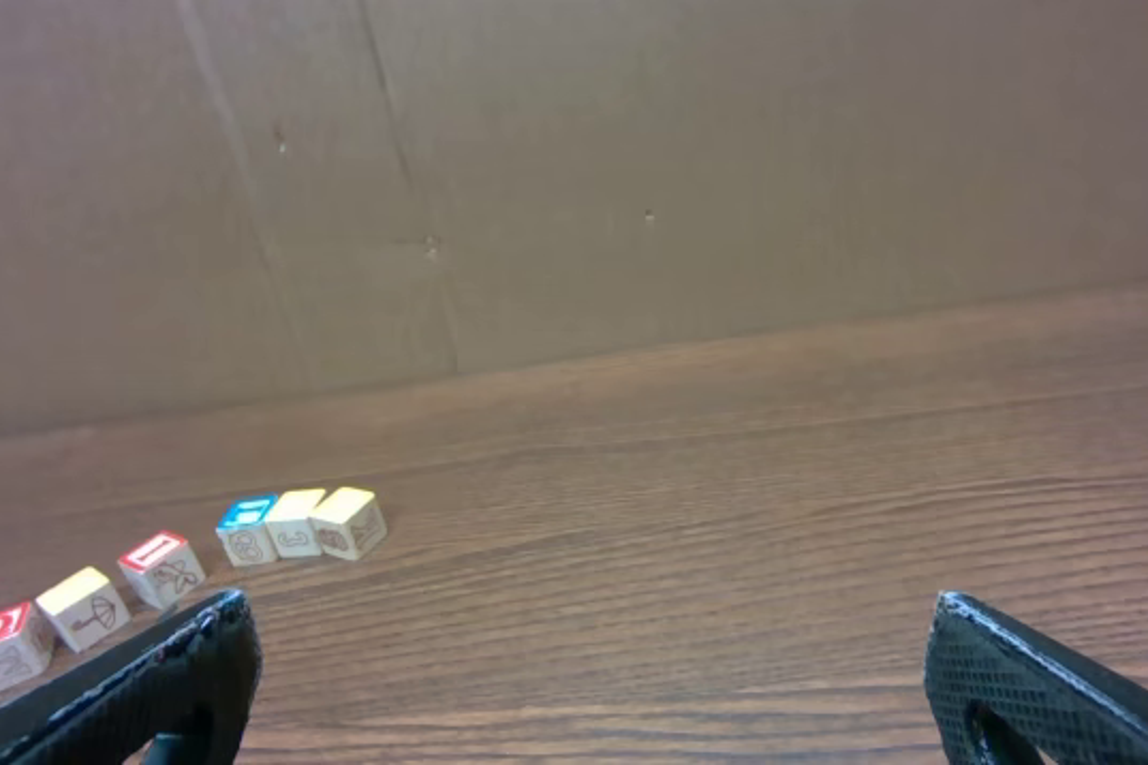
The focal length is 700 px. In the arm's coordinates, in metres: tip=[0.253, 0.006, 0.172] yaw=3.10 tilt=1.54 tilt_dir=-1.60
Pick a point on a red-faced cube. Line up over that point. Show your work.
Red-faced cube: at (3, 654)
Where the gripper would land: below the picture
Error right in the picture ≈ -0.347 m
Error up in the picture ≈ 0.189 m
Picture right, in the arm's axes = (cos(yaw), sin(yaw)) = (cos(3.10), sin(3.10)) = (-0.999, 0.042)
Picture up, in the arm's axes = (-sin(yaw), cos(yaw)) = (-0.042, -0.999)
Move = error right · picture right + error up · picture up = -0.347 · (-0.999, 0.042) + 0.189 · (-0.042, -0.999) = (0.339, -0.203) m
Goal = tip + move = (0.253, 0.006) + (0.339, -0.203) = (0.592, -0.197) m
Length of the move = √(0.339² + (-0.203)²) = 0.395 m
Lined up to begin with (within 0.02 m)? 0.395 ≥ 0.02, so no
